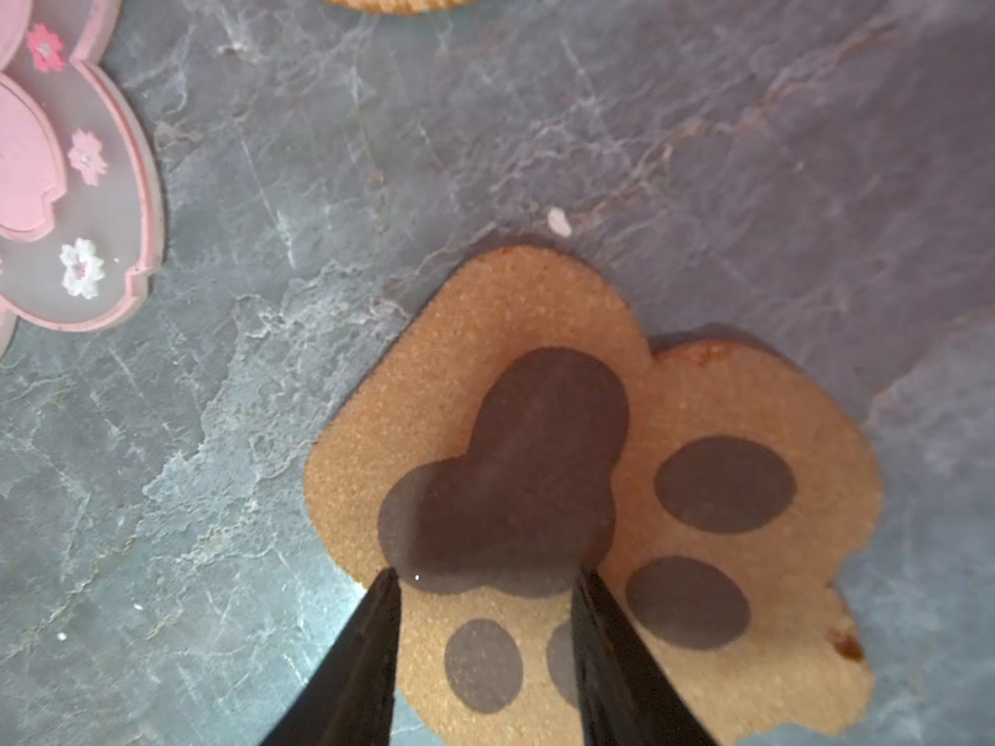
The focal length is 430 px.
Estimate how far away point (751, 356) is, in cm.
7.9
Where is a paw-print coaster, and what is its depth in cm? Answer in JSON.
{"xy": [523, 450], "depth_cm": 9.3}
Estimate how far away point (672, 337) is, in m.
0.09
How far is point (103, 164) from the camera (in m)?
0.10
